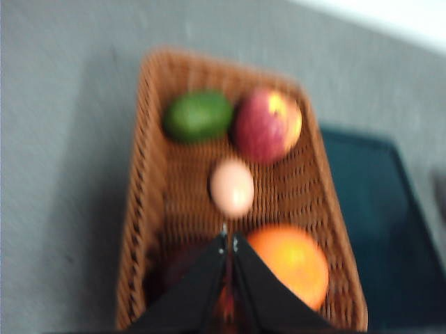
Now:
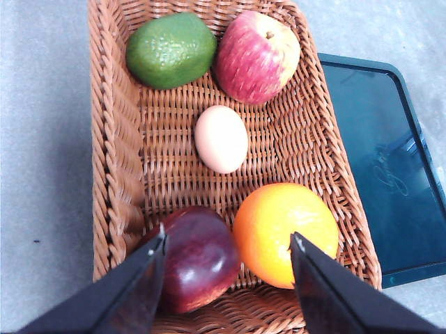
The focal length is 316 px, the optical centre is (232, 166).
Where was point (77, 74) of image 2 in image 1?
[121, 130]
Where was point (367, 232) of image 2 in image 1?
[355, 281]
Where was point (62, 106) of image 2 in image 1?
[107, 154]
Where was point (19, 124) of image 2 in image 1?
[72, 164]
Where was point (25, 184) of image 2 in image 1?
[69, 212]
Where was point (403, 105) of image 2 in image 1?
[401, 176]
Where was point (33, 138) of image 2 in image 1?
[80, 177]
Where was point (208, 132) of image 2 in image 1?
[221, 182]
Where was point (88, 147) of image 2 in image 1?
[122, 187]
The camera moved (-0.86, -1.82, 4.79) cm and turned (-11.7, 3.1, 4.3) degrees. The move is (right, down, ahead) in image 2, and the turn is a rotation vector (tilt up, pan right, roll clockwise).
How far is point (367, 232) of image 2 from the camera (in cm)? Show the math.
Match in image 1: (355, 281)
Lens distortion: small
Without the rotation = (355, 281) rotated by (11.7, -3.1, -4.3) degrees = (336, 203)
Parallax in x = 336 - 367 = -31 px
Pixels from centre = 336 - 232 = 104 px
Depth = (focal length × move right - pixels from centre × move ahead) / parallax = (316 × (-0.86) - 104 × 4.79) / (-31) = (-271.76 - 498.16) / (-31) = -769.92 / (-31) = 24.8 cm
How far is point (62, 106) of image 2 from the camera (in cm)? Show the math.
Match in image 1: (107, 154)
Lens distortion: small
Without the rotation = (107, 154) rotated by (11.7, -3.1, -4.3) degrees = (80, 98)
Parallax in x = 80 - 62 = 18 px
Pixels from centre = 80 - 232 = -152 px
Depth = (focal length × move right - pixels from centre × move ahead) / parallax = (316 × (-0.86) - (-152) × 4.79) / 18 = (-271.76 - (-728.08)) / 18 = 456.32 / 18 = 25.4 cm
